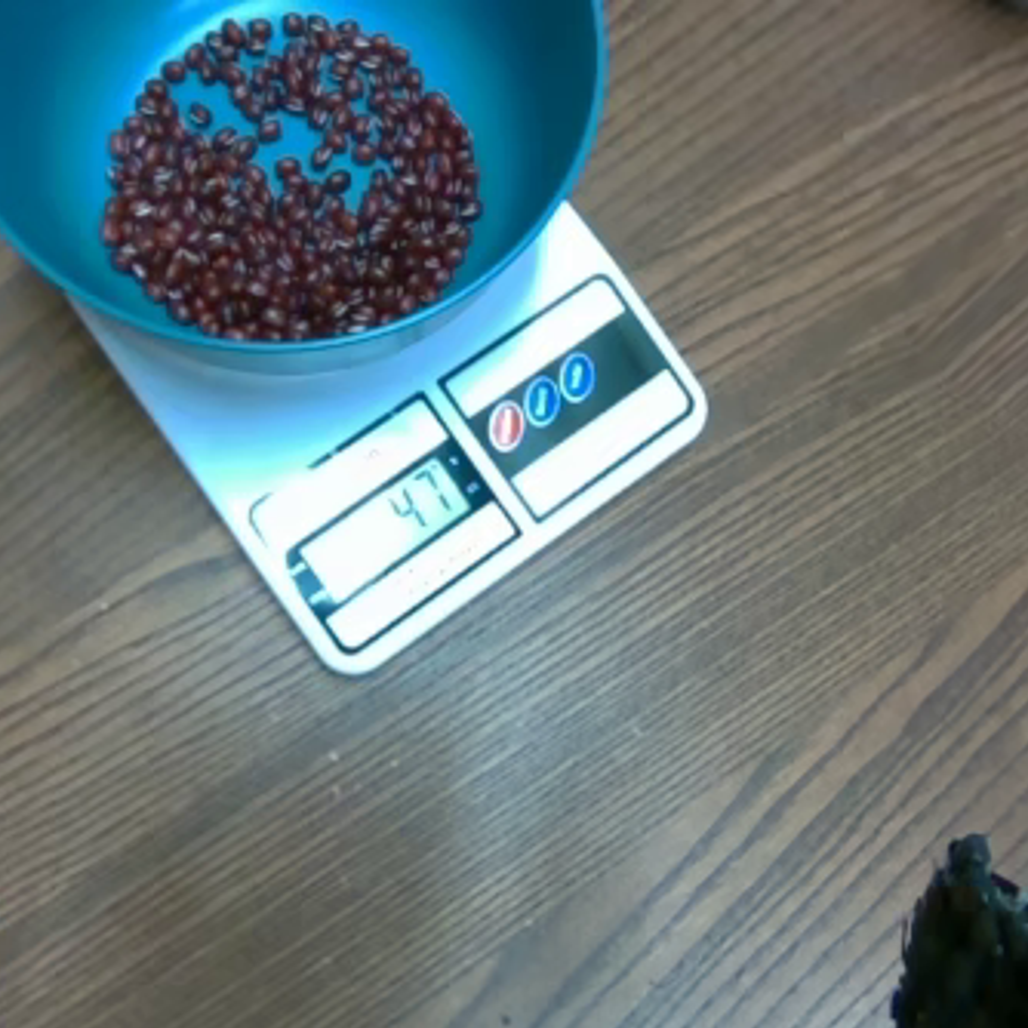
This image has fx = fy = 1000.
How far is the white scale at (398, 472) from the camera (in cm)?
32.5
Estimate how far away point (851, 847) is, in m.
0.325
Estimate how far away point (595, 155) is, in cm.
35.9
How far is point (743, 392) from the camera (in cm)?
34.8
